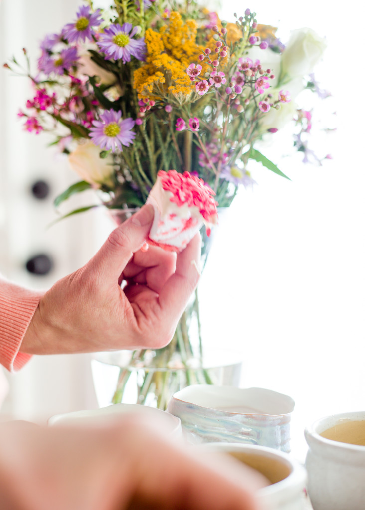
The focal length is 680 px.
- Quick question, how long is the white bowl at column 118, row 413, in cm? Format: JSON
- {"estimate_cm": 9.6}
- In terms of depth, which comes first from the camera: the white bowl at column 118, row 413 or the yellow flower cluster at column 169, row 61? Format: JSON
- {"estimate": "white bowl"}
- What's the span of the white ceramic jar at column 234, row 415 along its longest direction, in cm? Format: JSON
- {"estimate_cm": 9.4}
